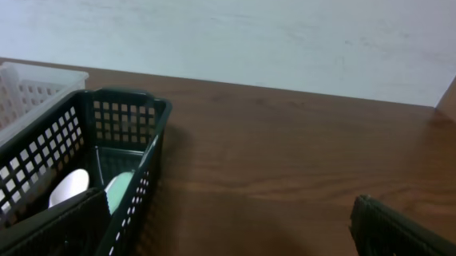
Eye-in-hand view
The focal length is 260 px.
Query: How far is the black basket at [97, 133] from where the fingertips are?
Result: 317 mm.
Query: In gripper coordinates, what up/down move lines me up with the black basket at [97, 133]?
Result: Down by 96 mm.
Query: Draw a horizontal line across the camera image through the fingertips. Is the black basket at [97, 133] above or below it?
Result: Above.
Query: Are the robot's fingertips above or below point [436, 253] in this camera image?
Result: Above.
